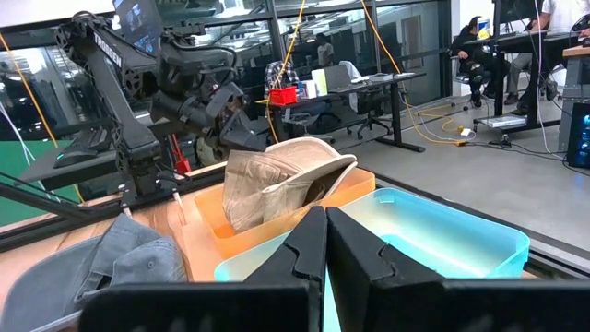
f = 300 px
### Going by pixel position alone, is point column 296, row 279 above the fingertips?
no

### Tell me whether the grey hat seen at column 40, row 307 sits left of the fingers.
yes

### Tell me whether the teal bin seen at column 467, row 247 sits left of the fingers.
no

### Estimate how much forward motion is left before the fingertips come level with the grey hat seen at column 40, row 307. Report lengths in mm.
~177 millimetres

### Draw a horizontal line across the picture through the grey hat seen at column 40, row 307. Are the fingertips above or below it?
above

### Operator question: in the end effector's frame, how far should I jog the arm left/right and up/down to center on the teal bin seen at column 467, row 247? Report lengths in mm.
175 millimetres to the right and 147 millimetres down

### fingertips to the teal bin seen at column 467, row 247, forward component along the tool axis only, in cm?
~18.5 centimetres

